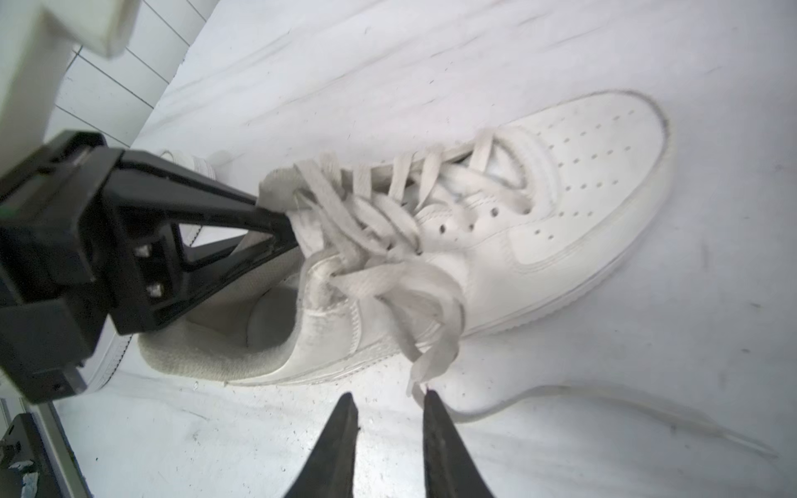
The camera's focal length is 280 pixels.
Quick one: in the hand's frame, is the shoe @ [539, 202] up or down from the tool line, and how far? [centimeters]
The gripper should go 4.6 cm up.
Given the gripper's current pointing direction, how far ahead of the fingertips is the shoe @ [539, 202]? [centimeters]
Close to 6.8 cm.
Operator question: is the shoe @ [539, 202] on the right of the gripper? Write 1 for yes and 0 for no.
1
